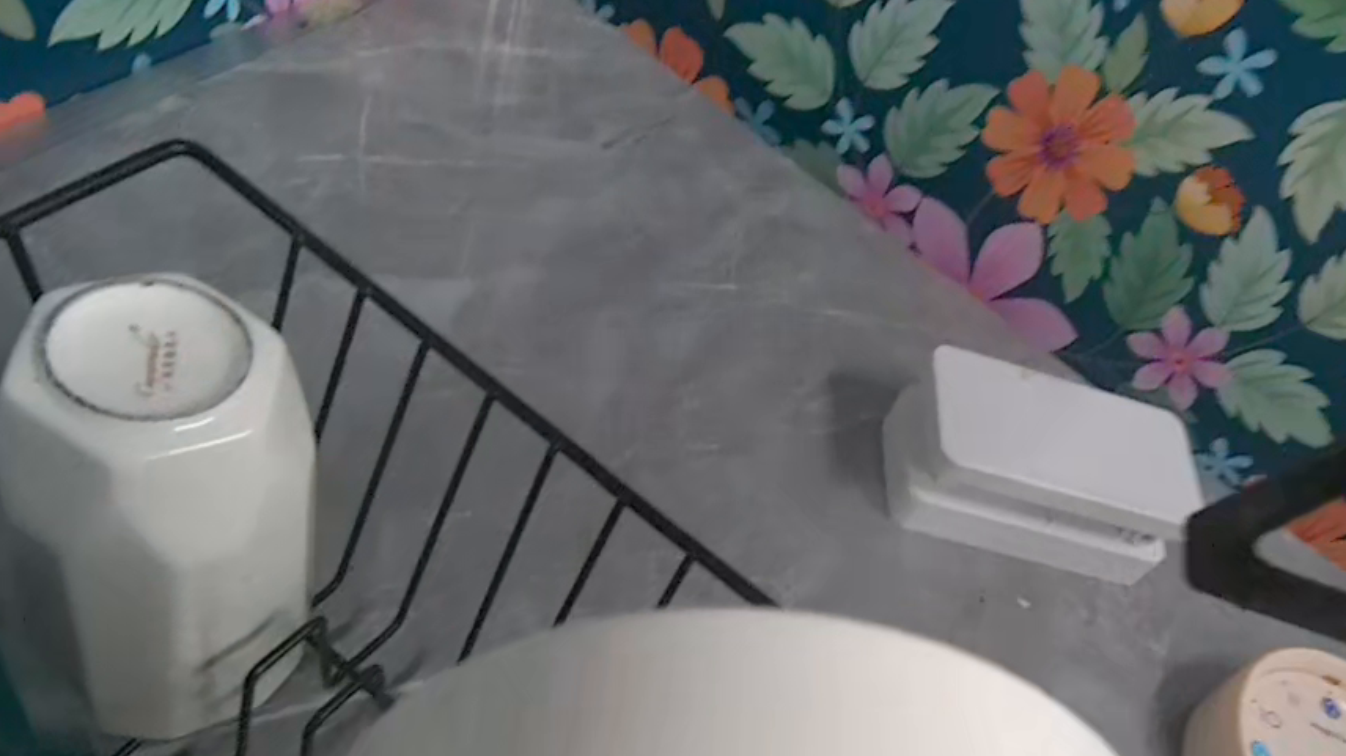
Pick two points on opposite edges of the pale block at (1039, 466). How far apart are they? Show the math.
Real size ≈ 8.3 cm
Opposite edges: (1013, 557), (1065, 381)
Apparent size = √((1065 - 1013)² + (557 - 381)²) = 184 px
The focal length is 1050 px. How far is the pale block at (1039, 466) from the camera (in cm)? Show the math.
Distance from the camera = focal length · real size / apparent size = 1050 · 8.3 / 184 = 47.4 cm
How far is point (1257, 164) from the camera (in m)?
0.567
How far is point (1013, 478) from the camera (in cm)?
46.8
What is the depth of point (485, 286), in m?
0.496
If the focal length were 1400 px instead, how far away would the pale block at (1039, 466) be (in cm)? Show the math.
Distance from the camera = focal length · real size / apparent size = 1400 · 8.3 / 184 = 63.2 cm
